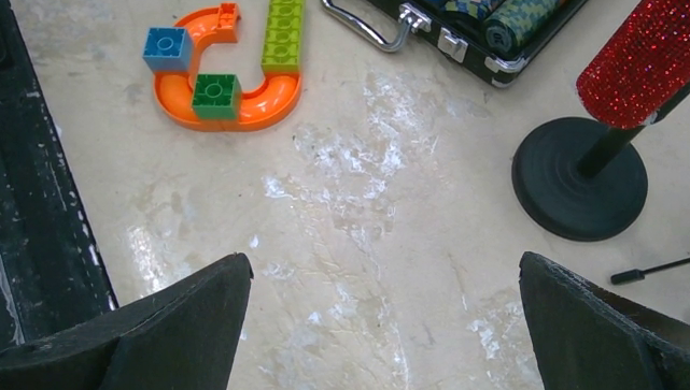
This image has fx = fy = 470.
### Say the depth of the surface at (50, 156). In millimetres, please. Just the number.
410

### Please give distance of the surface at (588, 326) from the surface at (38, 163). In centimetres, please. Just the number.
43.9

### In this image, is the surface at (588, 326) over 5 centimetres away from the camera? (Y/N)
Y

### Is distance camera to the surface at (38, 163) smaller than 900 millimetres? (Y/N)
Y

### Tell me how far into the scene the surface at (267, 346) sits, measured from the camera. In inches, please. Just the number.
13.4

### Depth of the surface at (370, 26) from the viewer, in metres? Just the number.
0.437

